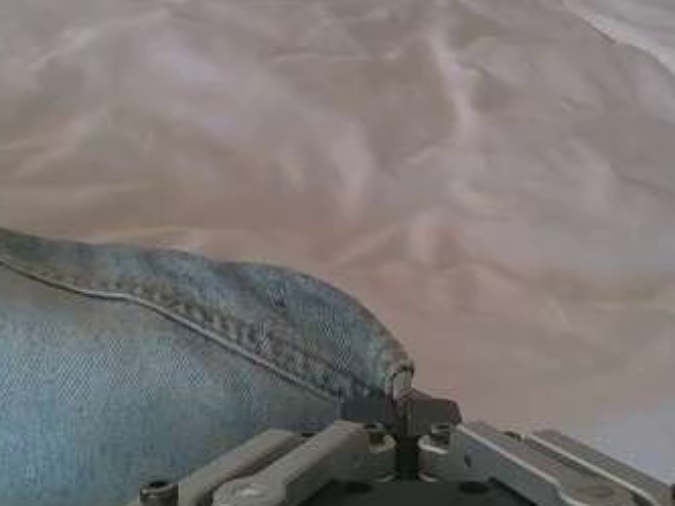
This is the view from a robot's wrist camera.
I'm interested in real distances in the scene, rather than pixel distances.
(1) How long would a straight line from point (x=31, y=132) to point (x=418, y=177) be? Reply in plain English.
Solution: It's about 22 centimeters.
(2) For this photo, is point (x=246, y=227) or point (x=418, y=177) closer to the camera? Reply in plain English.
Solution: point (x=246, y=227)
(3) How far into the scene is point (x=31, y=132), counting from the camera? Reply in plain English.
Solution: Depth: 43 centimeters.
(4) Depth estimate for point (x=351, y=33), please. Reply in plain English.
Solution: The camera is 71 centimeters from point (x=351, y=33).
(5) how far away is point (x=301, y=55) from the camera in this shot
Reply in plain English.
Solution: The depth is 60 centimeters.
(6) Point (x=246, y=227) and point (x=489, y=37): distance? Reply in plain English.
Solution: Estimated: 50 centimeters.
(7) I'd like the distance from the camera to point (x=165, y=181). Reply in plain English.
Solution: About 42 centimeters.
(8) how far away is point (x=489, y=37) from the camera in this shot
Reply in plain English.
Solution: I'd estimate 81 centimeters.
